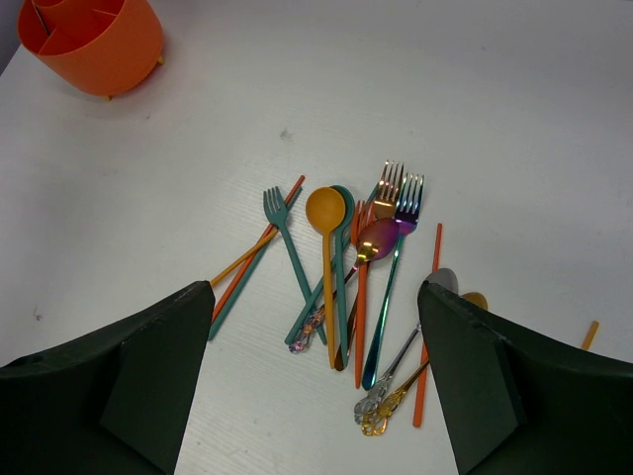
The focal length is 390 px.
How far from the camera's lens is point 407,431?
13.30 inches

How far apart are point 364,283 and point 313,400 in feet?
0.389

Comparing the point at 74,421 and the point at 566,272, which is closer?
the point at 74,421

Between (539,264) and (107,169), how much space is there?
1.637ft

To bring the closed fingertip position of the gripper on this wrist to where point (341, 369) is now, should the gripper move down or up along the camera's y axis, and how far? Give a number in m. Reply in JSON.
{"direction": "down", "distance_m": 0.103}

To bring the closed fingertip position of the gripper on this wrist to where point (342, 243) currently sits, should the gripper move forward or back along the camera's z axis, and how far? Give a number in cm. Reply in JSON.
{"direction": "forward", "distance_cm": 24.3}

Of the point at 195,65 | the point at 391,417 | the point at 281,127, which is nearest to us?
the point at 391,417

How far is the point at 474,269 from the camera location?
365 mm

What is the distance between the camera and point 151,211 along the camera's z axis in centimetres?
45.7

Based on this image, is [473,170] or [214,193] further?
[214,193]

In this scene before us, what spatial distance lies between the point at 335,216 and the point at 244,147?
147 millimetres

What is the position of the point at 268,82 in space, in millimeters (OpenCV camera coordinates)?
(-55, -188, 477)

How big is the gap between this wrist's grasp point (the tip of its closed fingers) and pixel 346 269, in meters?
0.244

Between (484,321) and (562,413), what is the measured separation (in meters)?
0.039

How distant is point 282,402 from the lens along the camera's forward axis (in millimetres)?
366

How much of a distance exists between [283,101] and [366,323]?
27.5 cm

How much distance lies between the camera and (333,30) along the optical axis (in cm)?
48.1

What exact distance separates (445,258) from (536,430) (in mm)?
319

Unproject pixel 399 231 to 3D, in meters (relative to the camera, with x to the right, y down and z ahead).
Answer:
(0.085, -0.005, 0.387)

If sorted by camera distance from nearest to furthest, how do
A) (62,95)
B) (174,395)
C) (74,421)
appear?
(74,421)
(174,395)
(62,95)

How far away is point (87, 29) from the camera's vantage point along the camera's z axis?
1.505 ft

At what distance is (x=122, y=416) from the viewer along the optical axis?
82mm

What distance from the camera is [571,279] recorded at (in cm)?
34.6

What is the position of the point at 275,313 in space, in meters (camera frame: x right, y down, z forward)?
(-0.038, 0.078, 0.392)

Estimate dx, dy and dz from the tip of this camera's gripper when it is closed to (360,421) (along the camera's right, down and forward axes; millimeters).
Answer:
(42, 145, 198)

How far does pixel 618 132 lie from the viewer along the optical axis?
37.5 cm

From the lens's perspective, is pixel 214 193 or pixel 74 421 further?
pixel 214 193
